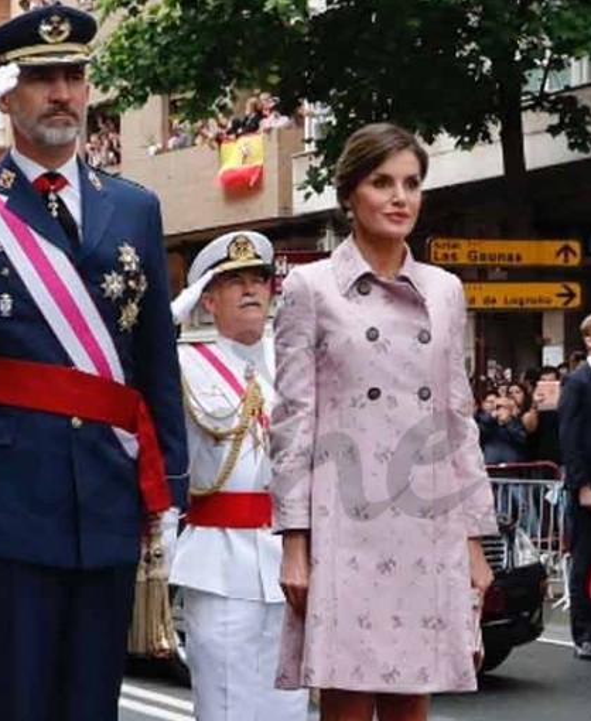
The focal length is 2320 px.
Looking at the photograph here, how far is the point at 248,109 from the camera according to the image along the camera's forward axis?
3365 cm

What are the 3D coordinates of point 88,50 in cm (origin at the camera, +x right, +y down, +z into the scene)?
(-49, -74, 552)

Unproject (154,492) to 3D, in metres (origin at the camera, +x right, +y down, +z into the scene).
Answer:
(-0.33, 0.31, 5.44)

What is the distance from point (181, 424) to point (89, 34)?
966mm

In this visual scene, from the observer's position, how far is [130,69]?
24.5 metres

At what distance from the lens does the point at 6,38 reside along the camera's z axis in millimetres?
5487

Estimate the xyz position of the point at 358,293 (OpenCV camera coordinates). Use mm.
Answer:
(159, -170, 5872)

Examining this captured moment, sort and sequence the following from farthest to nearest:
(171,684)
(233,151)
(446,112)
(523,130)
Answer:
(233,151) → (523,130) → (446,112) → (171,684)

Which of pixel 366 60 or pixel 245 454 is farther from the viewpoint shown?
pixel 366 60

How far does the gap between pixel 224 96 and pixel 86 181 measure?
1924cm

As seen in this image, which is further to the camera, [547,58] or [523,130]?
[523,130]

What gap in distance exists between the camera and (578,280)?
91.1 feet

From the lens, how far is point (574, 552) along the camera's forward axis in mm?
14795

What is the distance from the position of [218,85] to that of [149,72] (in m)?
0.74

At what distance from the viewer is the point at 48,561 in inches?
206

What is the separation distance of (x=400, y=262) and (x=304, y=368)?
405 millimetres

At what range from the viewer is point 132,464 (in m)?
5.43

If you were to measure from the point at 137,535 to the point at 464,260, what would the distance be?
16280mm

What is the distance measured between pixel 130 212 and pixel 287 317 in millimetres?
550

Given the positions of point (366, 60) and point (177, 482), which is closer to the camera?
point (177, 482)

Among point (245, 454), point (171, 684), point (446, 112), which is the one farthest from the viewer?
point (446, 112)

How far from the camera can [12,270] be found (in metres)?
5.32

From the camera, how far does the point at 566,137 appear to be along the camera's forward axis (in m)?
25.2
